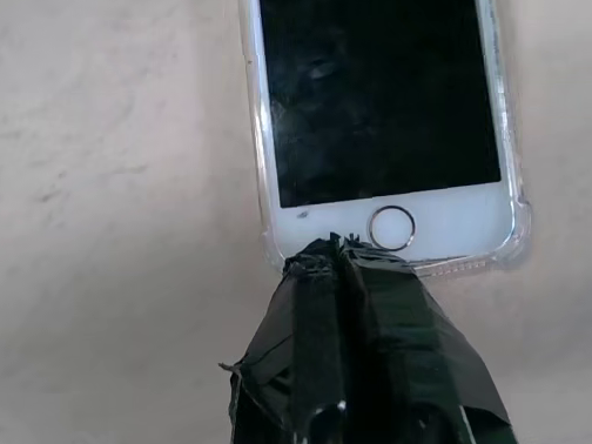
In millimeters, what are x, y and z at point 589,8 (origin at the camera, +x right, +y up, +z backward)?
(64, 46, -101)

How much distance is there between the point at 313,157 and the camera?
0.105 meters

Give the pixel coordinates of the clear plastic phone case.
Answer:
(518, 219)

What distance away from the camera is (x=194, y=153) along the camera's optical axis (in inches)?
4.31

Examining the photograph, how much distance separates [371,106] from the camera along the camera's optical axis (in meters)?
0.103

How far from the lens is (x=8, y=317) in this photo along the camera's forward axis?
114 mm

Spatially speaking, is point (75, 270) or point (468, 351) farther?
point (75, 270)

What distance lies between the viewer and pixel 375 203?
10.4cm

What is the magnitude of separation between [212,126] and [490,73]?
0.064m

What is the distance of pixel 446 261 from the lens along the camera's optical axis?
0.104 m

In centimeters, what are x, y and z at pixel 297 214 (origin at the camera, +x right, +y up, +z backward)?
(0.0, 0.2, -10.6)

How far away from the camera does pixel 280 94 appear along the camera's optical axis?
0.106 metres

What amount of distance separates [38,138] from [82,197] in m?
0.019

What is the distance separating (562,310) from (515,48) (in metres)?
0.059

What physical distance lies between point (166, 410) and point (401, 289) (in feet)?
0.212

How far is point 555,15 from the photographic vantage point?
0.333 ft

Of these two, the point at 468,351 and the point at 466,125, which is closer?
the point at 468,351
